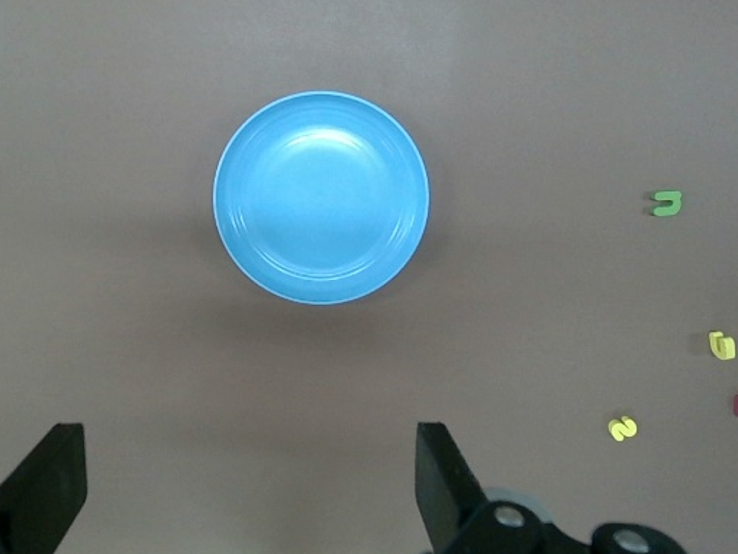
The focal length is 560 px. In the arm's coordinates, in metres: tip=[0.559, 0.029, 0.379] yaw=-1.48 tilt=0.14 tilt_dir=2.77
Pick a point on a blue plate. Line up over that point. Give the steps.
Blue plate: at (322, 196)
Going straight down, the gripper lands at: (301, 203)
Offset right in the image: about 0.021 m
Offset up in the image: about 0.006 m
Image right, in the arm's axes = (cos(yaw), sin(yaw)) = (cos(-1.48), sin(-1.48)) = (0.091, -0.996)
Image up, in the arm's axes = (-sin(yaw), cos(yaw)) = (0.996, 0.091)
Move = offset right * image right + offset up * image up = 0.021 * (0.091, -0.996) + 0.006 * (0.996, 0.091) = (0.008, -0.020) m
Goal = tip + move = (0.559, 0.029) + (0.008, -0.020) = (0.567, 0.009) m
Length of the move = sqrt(0.008^2 + (-0.020)^2) = 0.022 m
Lined up already (within 0.02 m)? 0.022 >= 0.02, so no
